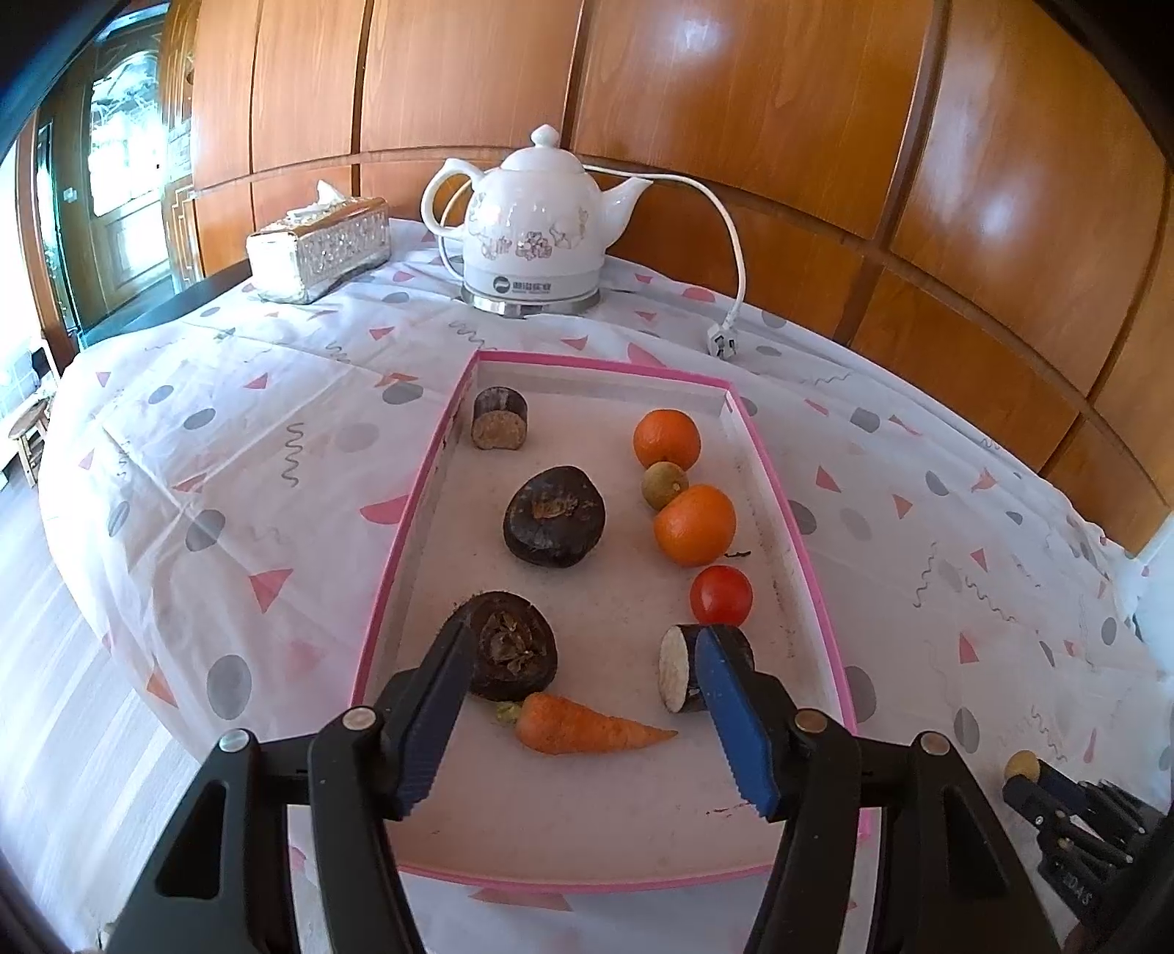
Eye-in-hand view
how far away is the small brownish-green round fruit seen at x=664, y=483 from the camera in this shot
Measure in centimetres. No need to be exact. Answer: 24 centimetres
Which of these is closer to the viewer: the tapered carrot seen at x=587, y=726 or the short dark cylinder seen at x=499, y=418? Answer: The tapered carrot
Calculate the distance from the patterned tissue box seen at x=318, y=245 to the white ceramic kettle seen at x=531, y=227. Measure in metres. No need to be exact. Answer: 0.27 metres
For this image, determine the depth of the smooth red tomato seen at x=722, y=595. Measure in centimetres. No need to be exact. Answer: 19 centimetres
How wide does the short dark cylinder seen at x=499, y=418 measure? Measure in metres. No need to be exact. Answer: 0.03 metres
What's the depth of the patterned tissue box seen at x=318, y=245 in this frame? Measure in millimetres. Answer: 391 millimetres
